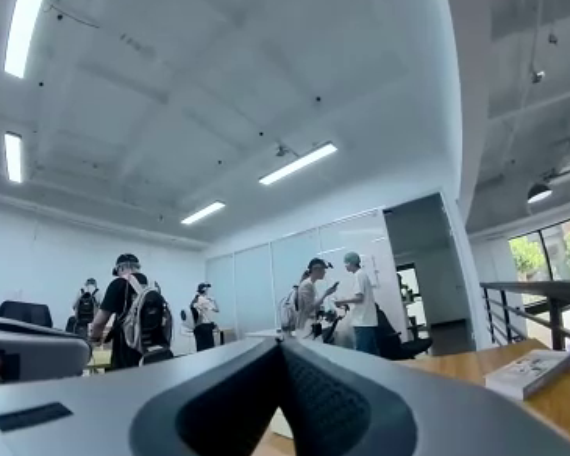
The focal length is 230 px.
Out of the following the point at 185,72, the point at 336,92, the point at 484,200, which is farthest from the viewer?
the point at 484,200

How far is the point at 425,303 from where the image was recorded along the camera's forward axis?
513.2cm

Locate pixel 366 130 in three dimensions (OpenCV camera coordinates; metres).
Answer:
(1.298, -1.553, 3.446)

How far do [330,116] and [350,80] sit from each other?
0.640 m

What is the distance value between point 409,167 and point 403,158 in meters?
0.187

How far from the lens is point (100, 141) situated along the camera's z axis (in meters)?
3.024

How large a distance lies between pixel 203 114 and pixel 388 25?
2.562m

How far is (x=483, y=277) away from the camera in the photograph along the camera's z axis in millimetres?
4465

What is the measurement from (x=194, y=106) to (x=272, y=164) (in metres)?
1.711

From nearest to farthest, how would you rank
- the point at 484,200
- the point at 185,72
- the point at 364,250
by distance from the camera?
the point at 185,72 → the point at 364,250 → the point at 484,200

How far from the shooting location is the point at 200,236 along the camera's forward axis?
5590 mm

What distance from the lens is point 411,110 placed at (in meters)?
3.040

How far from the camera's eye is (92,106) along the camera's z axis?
2403 mm

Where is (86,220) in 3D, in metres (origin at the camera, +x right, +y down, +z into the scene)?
(-3.586, -0.109, 3.466)

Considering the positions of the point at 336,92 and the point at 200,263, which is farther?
the point at 200,263

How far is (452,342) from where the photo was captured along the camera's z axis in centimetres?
329.9

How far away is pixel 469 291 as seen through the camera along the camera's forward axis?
2.423 metres

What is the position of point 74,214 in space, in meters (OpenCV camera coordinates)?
(-3.740, -0.216, 3.296)

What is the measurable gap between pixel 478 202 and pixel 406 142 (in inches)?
122.72

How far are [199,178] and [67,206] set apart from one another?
8.785ft

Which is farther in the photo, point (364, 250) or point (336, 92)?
point (364, 250)

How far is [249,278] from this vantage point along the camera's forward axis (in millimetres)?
4655
